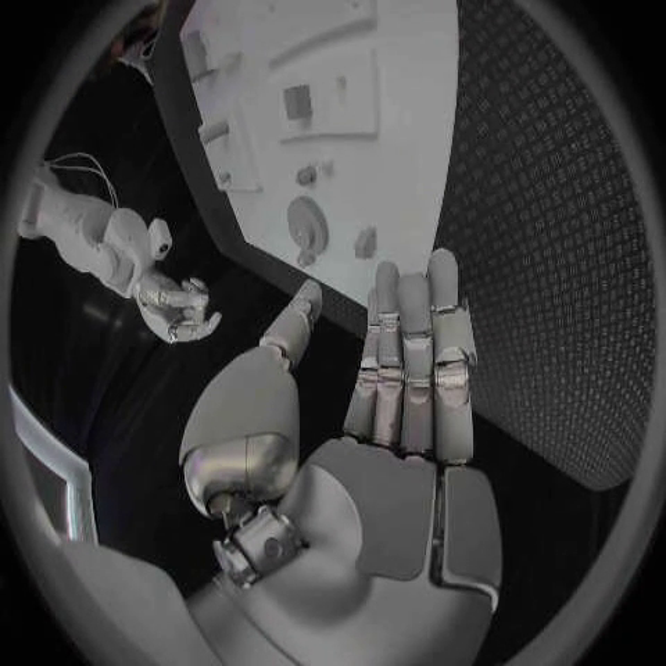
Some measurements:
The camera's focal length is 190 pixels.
> Can the camera see the board right now? (yes/no)
Yes.
> what is distance of the spot at column 186, row 253 to the camera
In this image, the depth of the spot at column 186, row 253 is roughly 859 mm.
> How far is the spot at column 274, row 192 to the spot at column 433, row 153?
The Euclidean distance from the spot at column 274, row 192 to the spot at column 433, row 153 measures 198 mm.
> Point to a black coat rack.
I can't find the black coat rack in this picture.
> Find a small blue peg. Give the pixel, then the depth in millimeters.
I don't see a small blue peg.
